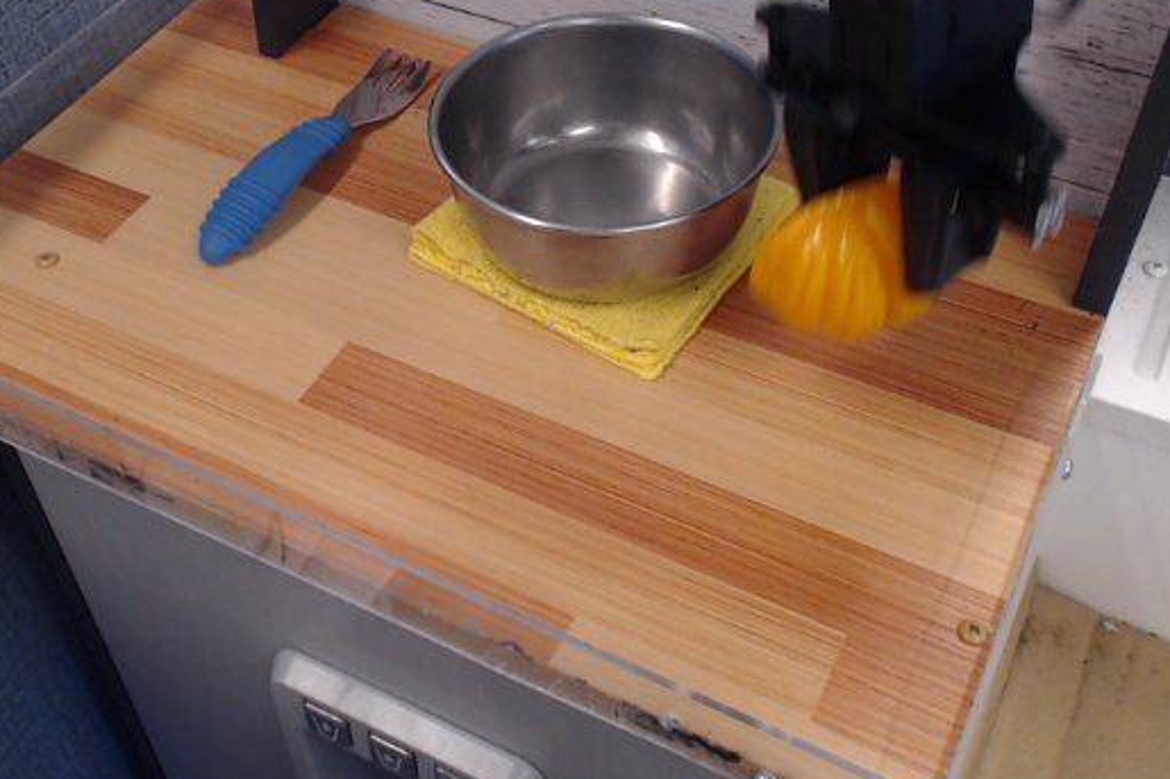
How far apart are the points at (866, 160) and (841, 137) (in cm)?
1.8
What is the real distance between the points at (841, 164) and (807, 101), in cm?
2.6
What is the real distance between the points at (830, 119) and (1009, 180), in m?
0.055
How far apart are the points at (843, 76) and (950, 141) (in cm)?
3.3
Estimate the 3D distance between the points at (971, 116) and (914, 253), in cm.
4.7
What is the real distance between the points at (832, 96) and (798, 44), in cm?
1.9
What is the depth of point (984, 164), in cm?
35.6
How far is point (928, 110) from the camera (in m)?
0.353
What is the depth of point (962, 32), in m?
0.349
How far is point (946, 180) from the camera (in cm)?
35.5
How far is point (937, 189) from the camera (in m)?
0.356
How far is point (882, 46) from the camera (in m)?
0.347
